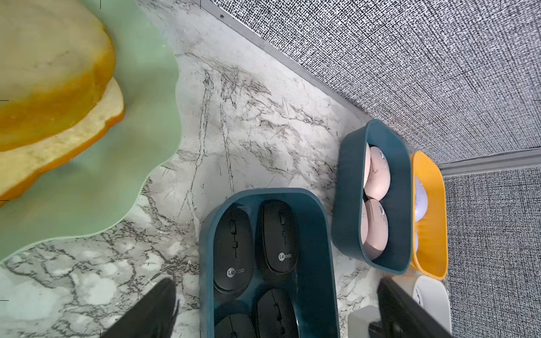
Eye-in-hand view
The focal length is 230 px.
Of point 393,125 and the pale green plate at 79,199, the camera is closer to the pale green plate at 79,199.
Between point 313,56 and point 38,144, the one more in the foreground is point 38,144.
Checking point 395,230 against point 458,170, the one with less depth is point 395,230.
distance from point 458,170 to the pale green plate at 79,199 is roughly 932 millimetres
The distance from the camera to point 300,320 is 311 millimetres.
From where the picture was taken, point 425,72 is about 420 millimetres away.
